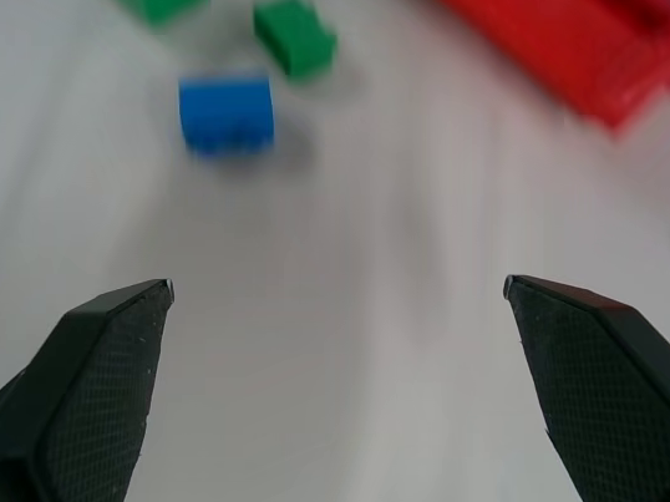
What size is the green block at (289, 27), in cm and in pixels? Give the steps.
True span ≈ 3.2 cm
Endpoints: (270, 2), (322, 70)
Span in the image = √((322 - 270)² + (70 - 2)²) = 86 px
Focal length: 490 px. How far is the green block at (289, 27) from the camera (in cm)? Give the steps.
Distance = focal length · true span / span in the image = 490 · 3.2 / 86 = 18.2 cm
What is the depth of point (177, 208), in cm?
17.3
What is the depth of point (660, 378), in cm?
6.3
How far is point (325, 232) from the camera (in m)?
0.172
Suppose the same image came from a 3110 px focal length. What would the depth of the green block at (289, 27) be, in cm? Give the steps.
Distance = focal length · true span / span in the image = 3110 · 3.2 / 86 = 115.7 cm
